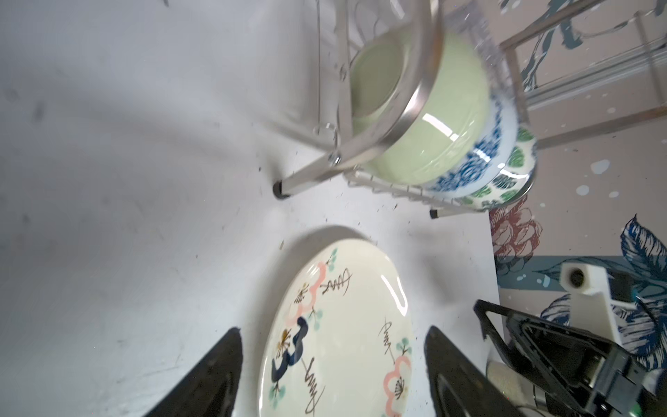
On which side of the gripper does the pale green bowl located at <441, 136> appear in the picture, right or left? right
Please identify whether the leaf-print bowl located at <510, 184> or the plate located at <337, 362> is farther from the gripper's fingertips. the leaf-print bowl
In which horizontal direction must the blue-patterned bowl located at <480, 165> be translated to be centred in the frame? left
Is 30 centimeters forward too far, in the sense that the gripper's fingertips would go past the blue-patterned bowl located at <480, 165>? yes
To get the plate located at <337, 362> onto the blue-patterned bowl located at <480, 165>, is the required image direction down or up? up
